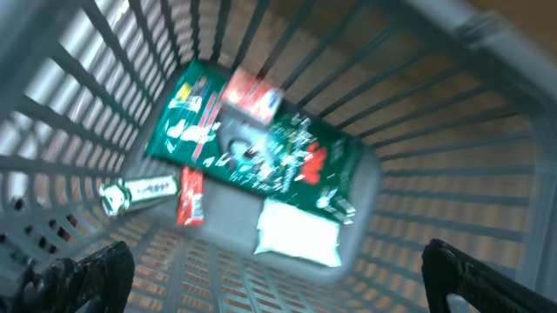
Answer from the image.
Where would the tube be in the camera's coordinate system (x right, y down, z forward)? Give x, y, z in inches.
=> -6.2, 1.6, 12.4
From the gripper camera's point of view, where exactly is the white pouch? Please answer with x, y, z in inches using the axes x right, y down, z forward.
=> 1.2, 4.2, 16.1
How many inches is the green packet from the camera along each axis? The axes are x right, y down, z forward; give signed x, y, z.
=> -1.0, -0.5, 15.8
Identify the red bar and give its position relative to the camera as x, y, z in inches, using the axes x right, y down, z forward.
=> -4.5, 2.0, 14.4
